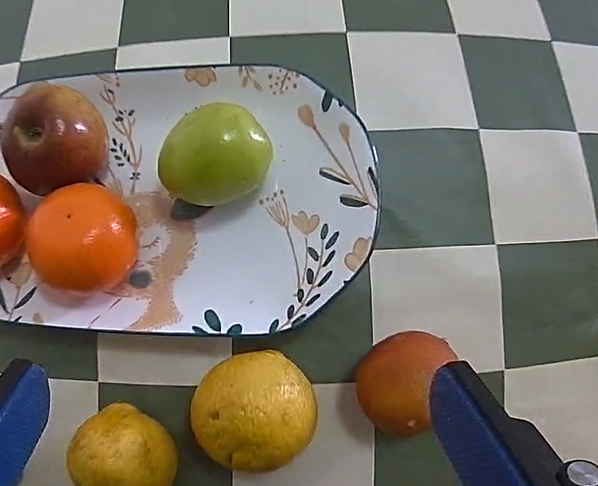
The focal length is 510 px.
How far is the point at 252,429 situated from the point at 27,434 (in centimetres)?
13.3

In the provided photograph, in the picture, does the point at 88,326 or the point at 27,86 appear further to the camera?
the point at 27,86

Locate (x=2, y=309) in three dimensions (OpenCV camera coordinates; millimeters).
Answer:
(-169, 40, 257)

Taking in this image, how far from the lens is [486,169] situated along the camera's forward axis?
0.996 feet

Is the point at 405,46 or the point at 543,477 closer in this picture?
the point at 543,477

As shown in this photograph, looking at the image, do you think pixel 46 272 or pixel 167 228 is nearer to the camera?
pixel 46 272

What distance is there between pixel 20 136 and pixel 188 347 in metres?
0.150

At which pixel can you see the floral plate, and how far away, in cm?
(325, 193), 28.8 cm

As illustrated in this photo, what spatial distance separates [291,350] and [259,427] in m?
0.068

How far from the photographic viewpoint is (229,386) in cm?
22.3

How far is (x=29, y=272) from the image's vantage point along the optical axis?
277mm

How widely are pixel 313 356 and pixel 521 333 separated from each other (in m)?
0.125

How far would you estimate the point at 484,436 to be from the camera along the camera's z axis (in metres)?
0.089

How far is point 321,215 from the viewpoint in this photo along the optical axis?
28.5 centimetres

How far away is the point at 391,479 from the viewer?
0.866ft

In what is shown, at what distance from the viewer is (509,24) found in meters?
0.329

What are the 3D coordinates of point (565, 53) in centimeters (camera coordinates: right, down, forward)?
(20.1, -13.6, 32.5)

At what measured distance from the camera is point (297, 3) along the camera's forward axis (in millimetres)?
328
